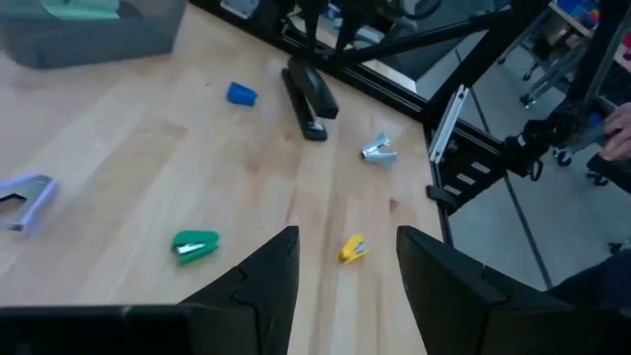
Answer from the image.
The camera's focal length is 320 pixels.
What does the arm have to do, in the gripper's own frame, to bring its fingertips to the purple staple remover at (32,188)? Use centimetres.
23.4 centimetres to the left; 3.4 centimetres down; 13.2 centimetres forward
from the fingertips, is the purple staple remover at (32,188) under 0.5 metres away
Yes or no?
yes
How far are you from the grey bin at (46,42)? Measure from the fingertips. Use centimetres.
37.9 centimetres
